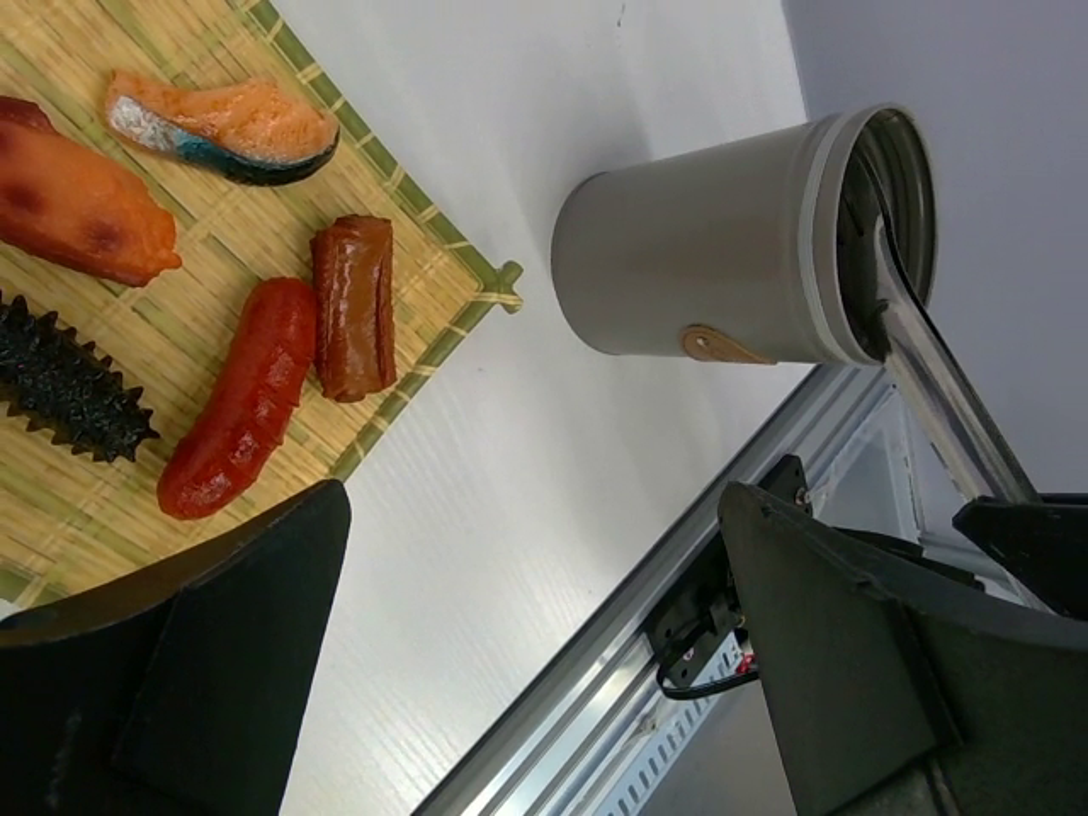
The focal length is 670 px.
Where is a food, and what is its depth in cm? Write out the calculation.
Location: (77, 211)
Edge pixels: (37, 256), (106, 159)
Size in pixels = √((106 - 37)² + (256 - 159)²) = 119 px
Physical size ≈ 3.7 cm
Depth = focal length × physical size / size in pixels = 670 × 3.7 / 119 = 20.8 cm
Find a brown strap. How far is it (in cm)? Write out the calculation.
Location: (704, 344)
Edge pixels: (682, 336), (761, 363)
Size in pixels = √((761 - 682)² + (363 - 336)²) = 83 px
Physical size ≈ 3.8 cm
Depth = focal length × physical size / size in pixels = 670 × 3.8 / 83 = 30.7 cm
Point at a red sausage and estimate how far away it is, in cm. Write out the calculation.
Location: (240, 429)
Edge pixels: (192, 518), (306, 284)
Size in pixels = √((306 - 192)² + (518 - 284)²) = 260 px
Physical size ≈ 9.3 cm
Depth = focal length × physical size / size in pixels = 670 × 9.3 / 260 = 24.0 cm
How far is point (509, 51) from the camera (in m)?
0.320
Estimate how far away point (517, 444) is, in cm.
35.0
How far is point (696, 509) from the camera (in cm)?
46.1
